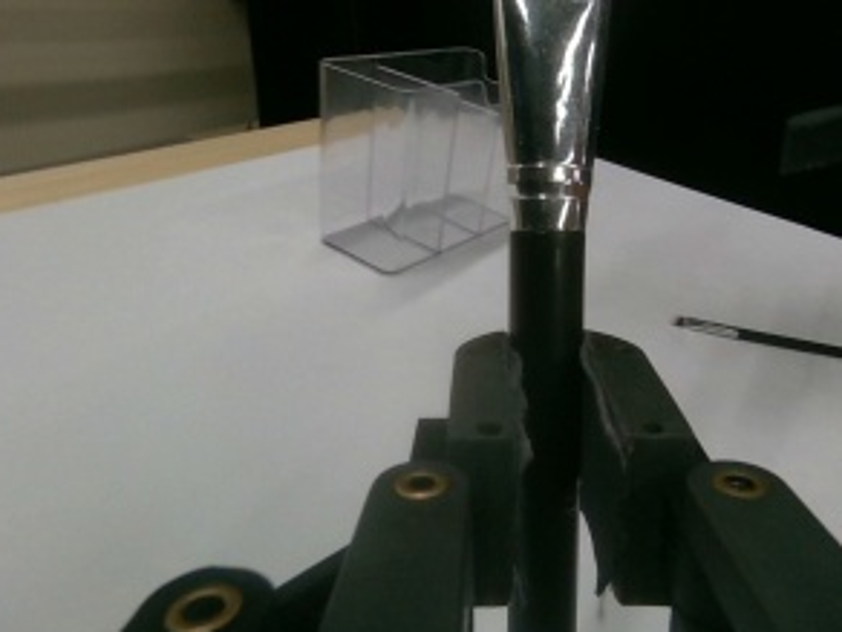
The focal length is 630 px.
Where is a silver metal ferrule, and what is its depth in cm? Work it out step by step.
Location: (549, 30)
Edges: (503, 115), (595, 115)
Size in the image = 595 − 503 = 92 px
Physical size ≈ 1.1 cm
Depth = focal length × physical size ÷ size in the image = 630 × 1.1 ÷ 92 = 7.5 cm
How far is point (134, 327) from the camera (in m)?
0.27
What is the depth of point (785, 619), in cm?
4.5
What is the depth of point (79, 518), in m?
0.19
